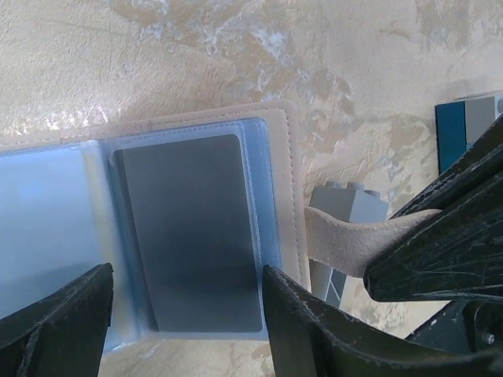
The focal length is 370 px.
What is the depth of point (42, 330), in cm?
8.3
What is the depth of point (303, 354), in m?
0.090
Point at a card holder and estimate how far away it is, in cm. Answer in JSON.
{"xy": [172, 205], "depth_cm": 15.0}
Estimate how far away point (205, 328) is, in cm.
16.2
